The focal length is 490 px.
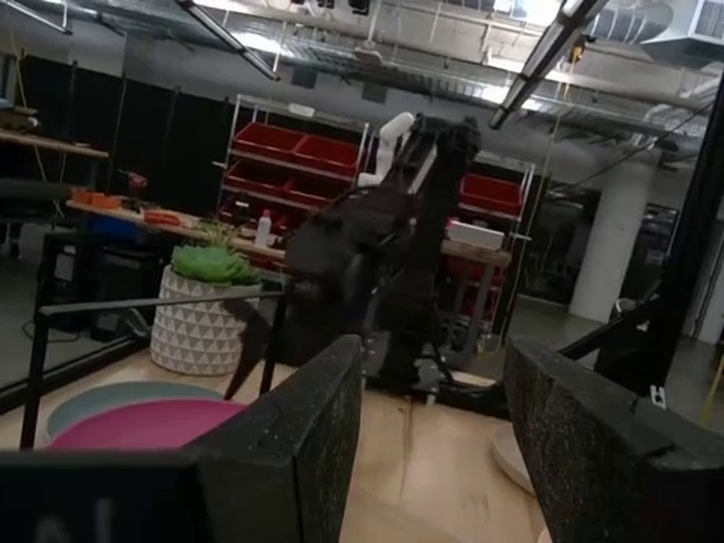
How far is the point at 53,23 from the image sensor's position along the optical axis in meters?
4.566

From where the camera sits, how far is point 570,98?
14.220 ft

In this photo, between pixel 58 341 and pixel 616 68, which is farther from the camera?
pixel 616 68

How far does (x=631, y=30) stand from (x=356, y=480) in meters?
3.581

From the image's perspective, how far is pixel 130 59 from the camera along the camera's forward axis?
4.821 metres

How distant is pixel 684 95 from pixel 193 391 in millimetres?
4424

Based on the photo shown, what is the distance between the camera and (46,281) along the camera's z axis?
2.891 metres

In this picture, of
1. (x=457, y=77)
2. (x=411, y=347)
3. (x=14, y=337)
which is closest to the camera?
(x=411, y=347)

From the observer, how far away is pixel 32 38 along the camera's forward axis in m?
4.520

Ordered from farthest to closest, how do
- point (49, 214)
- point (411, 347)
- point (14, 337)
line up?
point (49, 214)
point (14, 337)
point (411, 347)

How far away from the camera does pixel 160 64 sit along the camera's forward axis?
15.819 ft

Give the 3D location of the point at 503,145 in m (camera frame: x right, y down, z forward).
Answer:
(1.353, -1.205, 4.601)

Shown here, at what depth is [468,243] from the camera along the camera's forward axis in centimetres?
279.1

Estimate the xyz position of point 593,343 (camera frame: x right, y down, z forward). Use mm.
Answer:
(350, 109, 713)

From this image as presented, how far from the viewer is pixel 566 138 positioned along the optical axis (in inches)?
177.68

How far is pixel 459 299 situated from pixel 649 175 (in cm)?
271.3

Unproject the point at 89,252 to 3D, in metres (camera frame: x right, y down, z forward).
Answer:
(-1.531, -0.105, 2.852)

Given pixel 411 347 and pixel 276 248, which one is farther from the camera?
pixel 276 248

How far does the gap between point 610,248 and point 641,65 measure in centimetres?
161.2

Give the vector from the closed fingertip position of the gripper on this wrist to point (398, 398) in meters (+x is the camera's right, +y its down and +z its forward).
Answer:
(0.036, 0.164, 0.593)

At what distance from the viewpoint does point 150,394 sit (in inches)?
21.77

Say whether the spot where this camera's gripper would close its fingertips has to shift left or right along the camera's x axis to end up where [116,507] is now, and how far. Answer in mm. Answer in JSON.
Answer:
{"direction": "left", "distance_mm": 35}

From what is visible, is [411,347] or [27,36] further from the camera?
[27,36]

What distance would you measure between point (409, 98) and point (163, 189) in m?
2.392

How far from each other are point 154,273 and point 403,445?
8.292 ft

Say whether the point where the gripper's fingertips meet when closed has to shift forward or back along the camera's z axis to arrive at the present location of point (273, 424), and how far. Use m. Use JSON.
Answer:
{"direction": "back", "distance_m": 0.042}

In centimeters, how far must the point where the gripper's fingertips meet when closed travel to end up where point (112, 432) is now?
35.8
